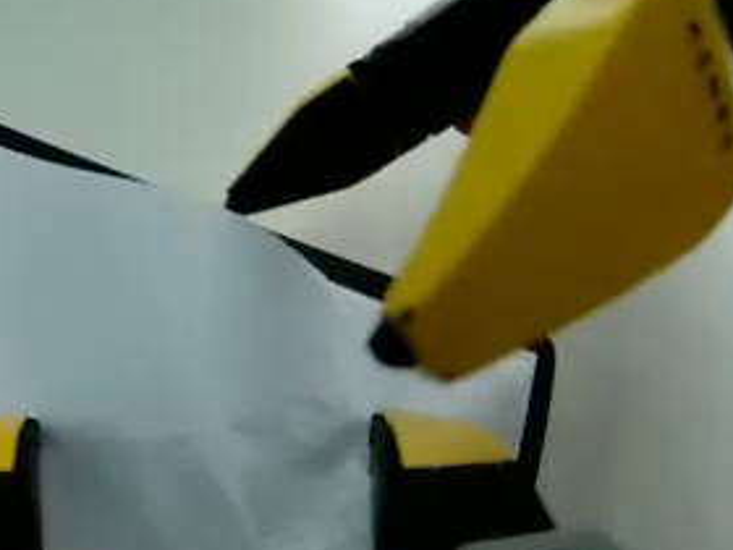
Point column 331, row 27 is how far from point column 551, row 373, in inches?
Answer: 8.1 in
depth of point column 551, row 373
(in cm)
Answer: 16.6 cm
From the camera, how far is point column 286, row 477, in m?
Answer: 0.119 m
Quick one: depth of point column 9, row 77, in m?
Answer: 0.196 m
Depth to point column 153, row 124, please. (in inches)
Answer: 7.7 in
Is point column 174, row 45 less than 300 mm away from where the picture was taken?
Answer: yes
